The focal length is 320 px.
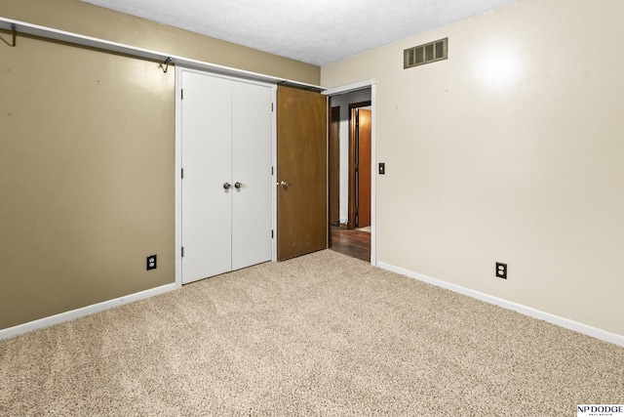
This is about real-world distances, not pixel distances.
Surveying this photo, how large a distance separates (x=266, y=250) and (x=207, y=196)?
3.25 ft

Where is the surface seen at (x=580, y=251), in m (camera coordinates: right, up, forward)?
(1.90, -0.30, 2.24)

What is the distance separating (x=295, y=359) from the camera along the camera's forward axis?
1.91 m

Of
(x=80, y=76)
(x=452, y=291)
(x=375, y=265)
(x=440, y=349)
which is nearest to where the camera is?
(x=440, y=349)

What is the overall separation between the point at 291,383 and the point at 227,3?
8.90ft

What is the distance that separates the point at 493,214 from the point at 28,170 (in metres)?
3.57

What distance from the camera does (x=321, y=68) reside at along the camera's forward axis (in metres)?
4.21

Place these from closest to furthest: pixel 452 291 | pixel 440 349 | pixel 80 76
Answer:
pixel 440 349, pixel 80 76, pixel 452 291

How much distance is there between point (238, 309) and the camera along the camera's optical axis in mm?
2588

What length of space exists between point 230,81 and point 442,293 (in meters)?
2.94

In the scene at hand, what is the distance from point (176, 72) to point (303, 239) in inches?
91.0

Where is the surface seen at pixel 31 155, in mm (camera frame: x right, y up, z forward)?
(-1979, 372, 2234)

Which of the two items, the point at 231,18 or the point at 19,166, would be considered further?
the point at 231,18

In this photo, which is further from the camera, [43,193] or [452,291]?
[452,291]

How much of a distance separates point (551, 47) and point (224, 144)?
2861mm

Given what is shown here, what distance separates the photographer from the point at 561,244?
2324mm

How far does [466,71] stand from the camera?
277 centimetres

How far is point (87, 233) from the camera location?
2494 millimetres

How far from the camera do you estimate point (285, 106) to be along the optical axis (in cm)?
373

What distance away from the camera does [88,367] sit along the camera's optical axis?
1823 mm

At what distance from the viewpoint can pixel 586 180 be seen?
7.18 feet

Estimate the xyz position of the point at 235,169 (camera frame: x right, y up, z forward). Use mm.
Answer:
(-823, 420, 3404)
